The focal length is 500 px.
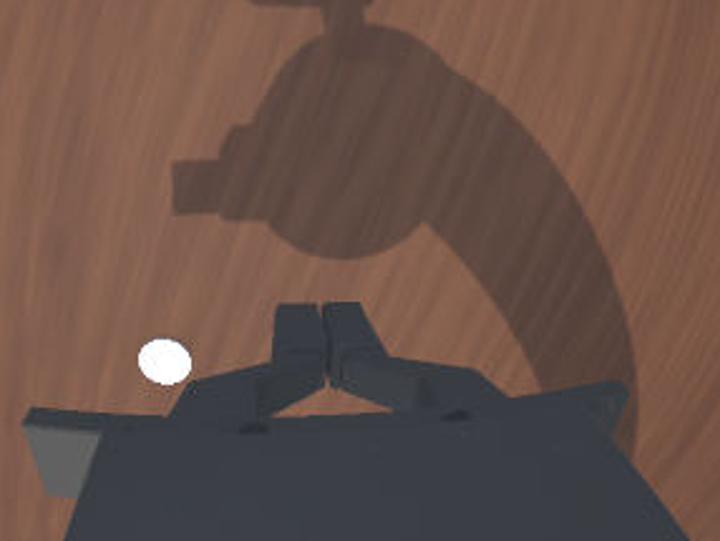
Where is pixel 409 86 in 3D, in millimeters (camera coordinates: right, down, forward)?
(20, -68, 181)

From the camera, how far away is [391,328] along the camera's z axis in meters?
0.22

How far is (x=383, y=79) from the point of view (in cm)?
17.7

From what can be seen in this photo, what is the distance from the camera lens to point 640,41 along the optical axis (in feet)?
0.64

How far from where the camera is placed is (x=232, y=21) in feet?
0.52

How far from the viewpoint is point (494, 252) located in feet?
0.71

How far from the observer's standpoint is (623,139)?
0.692 feet

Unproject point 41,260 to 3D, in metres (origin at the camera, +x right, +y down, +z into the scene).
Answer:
(-0.127, -0.002, 0.173)

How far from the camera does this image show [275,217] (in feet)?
0.62

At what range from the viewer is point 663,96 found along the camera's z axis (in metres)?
0.21
